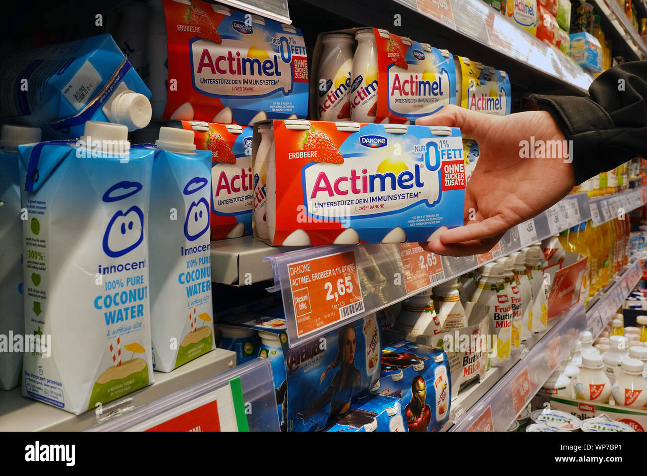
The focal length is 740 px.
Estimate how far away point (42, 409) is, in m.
0.545
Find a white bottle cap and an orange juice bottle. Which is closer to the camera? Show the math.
White bottle cap: at (106, 136), depth ≈ 55.0 cm
Orange juice bottle: at (593, 256), depth ≈ 214.6 cm
Depths: 55.0 < 214.6
Closer: white bottle cap
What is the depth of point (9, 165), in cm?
56.0
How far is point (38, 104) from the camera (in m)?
0.596
